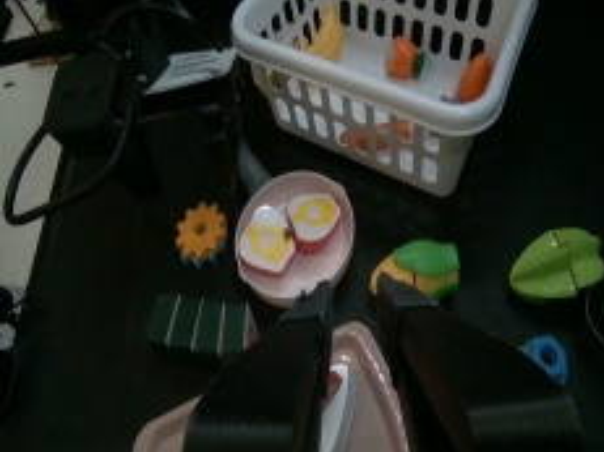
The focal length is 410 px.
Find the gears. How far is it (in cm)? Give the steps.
Location: (202, 233)
Edge pixels: (176, 233), (226, 233)
Size in pixels = 226 - 176 = 50 px
Physical size ~ 5.5 cm
Distance = focal length * physical size / size in pixels = 410 * 5.5 / 50 = 45.1 cm
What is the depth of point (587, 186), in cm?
44.5
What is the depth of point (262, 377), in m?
0.085
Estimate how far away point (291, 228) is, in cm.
41.9
